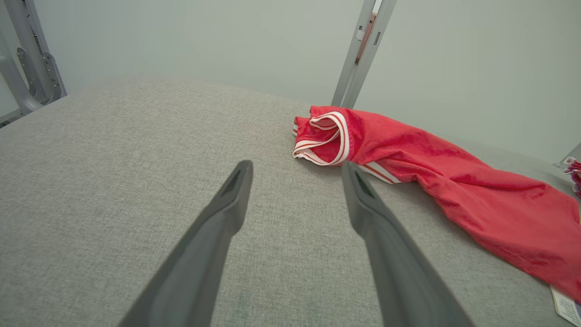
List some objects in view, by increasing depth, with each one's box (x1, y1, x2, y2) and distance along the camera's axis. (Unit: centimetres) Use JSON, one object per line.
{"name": "red cloth garment", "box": [293, 106, 581, 302], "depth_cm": 25.0}
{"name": "grey metal frame", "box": [331, 0, 397, 109], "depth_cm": 71.8}

